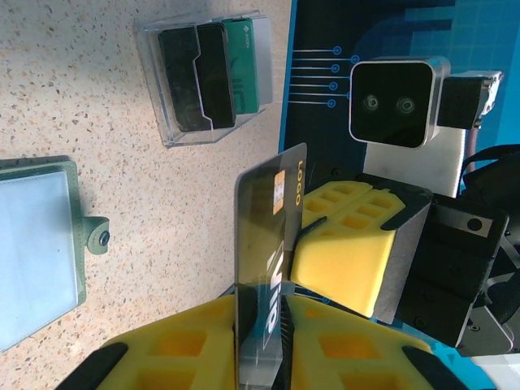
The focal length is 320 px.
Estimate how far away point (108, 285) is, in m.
0.256
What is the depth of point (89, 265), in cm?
23.5
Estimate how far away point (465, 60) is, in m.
0.601
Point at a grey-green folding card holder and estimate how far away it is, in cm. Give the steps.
Position in the image: (45, 231)
Endpoints: (54, 162), (54, 319)
Size in pixels = 319 − 162 = 157 px
Actual size ≈ 10.0 cm
Depth = focal length × actual size ÷ size in pixels = 320 × 10.0 ÷ 157 = 20.4 cm
